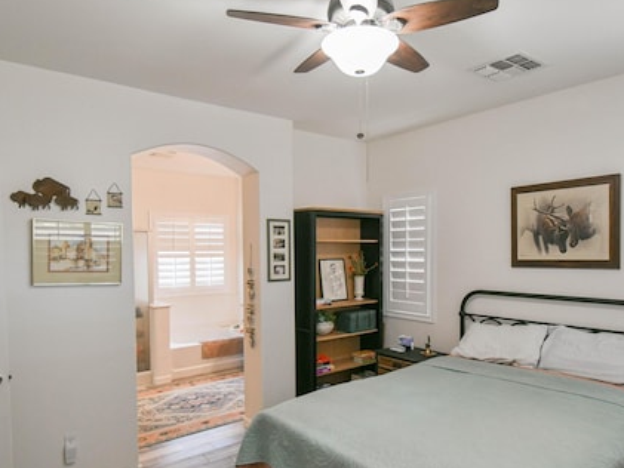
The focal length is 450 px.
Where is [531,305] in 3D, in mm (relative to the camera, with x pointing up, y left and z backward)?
(-569, -1737, -3347)

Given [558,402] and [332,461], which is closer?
[332,461]

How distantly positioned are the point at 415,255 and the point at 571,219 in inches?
58.9

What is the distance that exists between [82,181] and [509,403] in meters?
3.07

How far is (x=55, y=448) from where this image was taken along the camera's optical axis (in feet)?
10.0

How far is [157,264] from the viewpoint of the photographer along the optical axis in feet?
20.7

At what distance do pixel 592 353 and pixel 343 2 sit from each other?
2.59 meters

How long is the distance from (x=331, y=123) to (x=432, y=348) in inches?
90.4

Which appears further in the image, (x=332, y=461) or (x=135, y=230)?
(x=135, y=230)

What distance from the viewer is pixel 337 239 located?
4581 mm

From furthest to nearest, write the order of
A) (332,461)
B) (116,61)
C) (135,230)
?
(135,230) > (116,61) > (332,461)

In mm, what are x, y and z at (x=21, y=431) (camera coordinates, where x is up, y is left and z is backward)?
(-1269, 1833, -2954)

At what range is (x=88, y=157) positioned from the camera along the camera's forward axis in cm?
325

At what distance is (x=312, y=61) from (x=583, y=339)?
2485 mm

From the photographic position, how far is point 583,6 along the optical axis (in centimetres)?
212

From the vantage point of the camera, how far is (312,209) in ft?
13.5

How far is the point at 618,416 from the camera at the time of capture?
2097 millimetres

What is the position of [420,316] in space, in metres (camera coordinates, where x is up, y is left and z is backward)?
(-0.81, -1.07, -4.24)

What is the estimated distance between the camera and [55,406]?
3.07 m

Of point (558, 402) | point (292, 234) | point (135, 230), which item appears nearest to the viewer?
point (558, 402)

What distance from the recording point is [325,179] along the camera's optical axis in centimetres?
467

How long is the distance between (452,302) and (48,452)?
326 centimetres

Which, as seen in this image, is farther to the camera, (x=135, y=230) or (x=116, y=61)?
(x=135, y=230)
